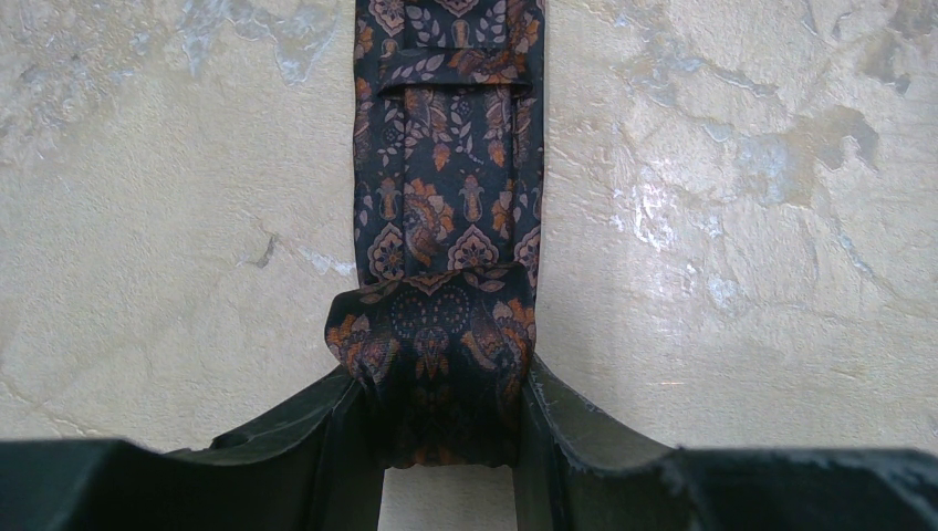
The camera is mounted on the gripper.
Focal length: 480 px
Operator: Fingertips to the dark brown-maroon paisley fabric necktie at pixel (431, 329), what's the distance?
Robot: 0.039 m
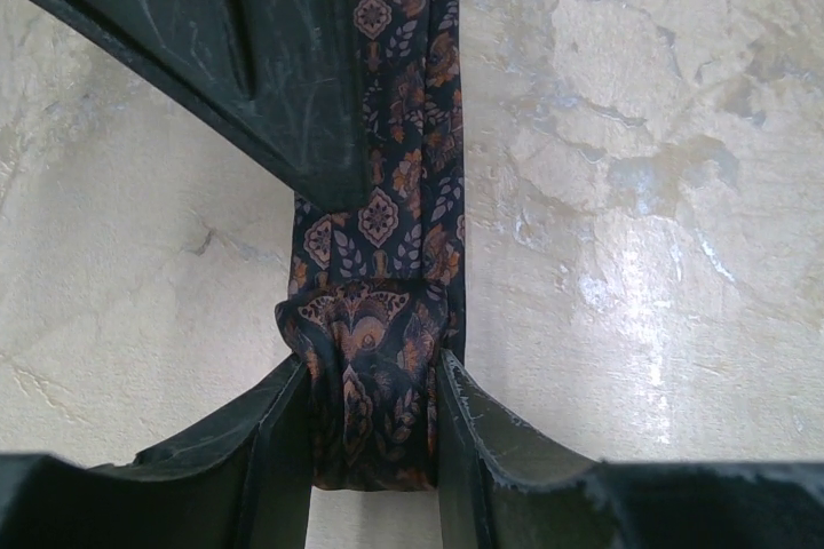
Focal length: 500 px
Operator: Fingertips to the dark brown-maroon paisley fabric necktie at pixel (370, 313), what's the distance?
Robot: 0.017 m
